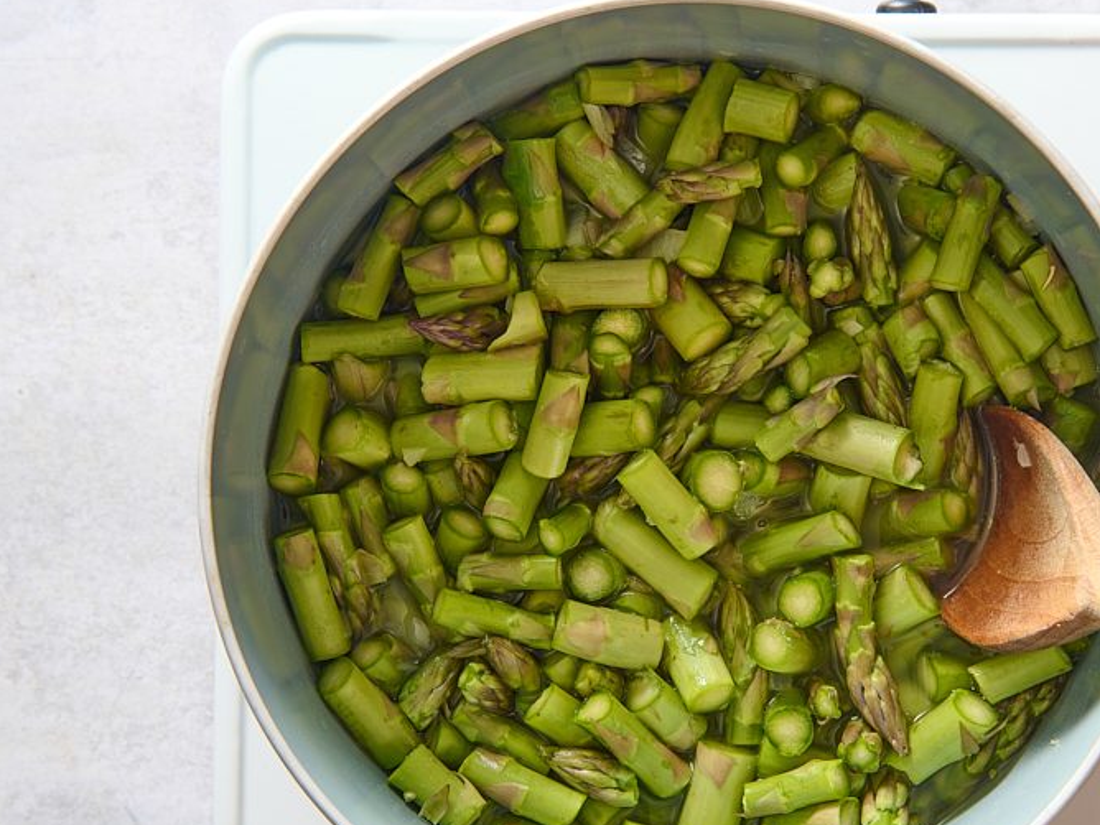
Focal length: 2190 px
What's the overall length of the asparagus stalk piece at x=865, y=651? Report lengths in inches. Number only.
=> 1.8
